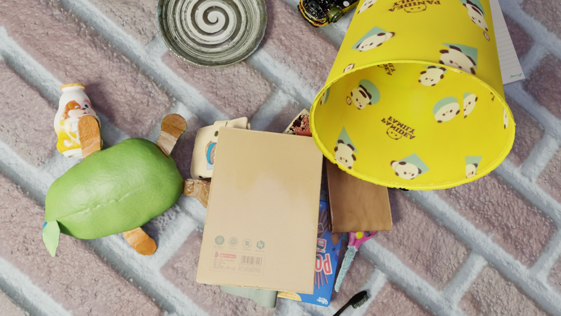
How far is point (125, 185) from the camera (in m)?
0.536
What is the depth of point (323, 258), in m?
0.611
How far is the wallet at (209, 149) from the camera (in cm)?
59.9
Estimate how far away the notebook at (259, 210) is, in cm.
52.7
